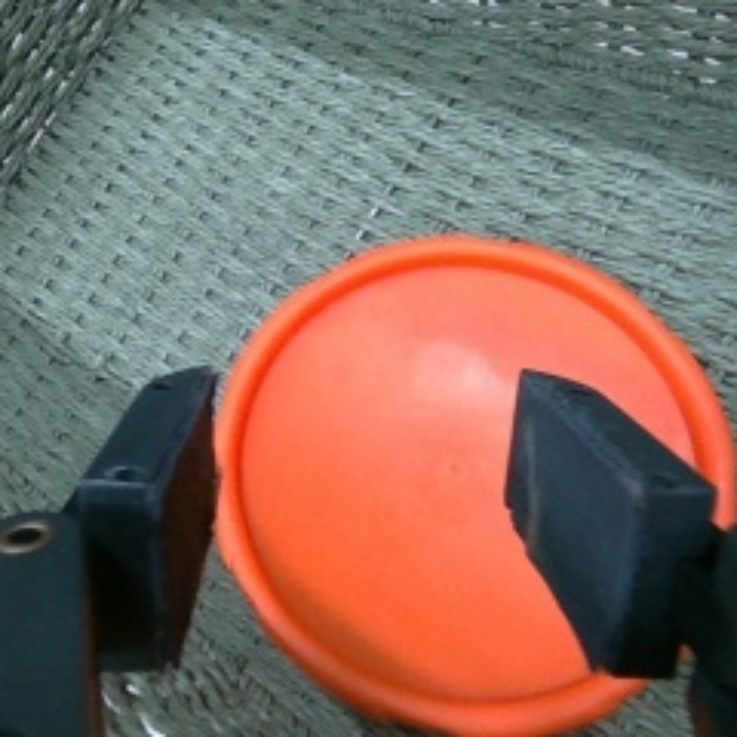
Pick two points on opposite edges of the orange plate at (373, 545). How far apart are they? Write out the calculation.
True size ~ 14.9 cm
Edge pixels: (344, 699), (582, 265)
Size in the image = sqrt((582 - 344)**2 + (699 - 265)**2) = 495 px
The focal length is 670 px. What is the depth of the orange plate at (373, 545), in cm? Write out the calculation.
Distance from the camera = focal length * true size / size in the image = 670 * 14.9 / 495 = 20.2 cm
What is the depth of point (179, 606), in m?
0.079
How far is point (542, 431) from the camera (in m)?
0.093
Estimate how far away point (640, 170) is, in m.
0.227
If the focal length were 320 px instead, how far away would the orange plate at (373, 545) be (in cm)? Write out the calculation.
Distance from the camera = focal length * true size / size in the image = 320 * 14.9 / 495 = 9.6 cm
